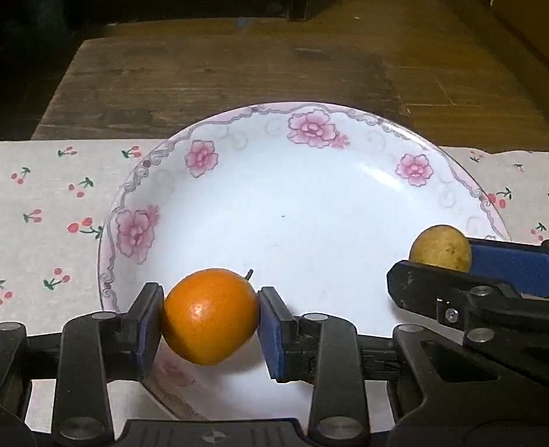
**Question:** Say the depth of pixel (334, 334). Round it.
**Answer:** 10 cm

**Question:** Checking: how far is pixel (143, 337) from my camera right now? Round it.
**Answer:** 11 cm

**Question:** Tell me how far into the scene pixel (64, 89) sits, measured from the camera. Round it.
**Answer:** 31 cm

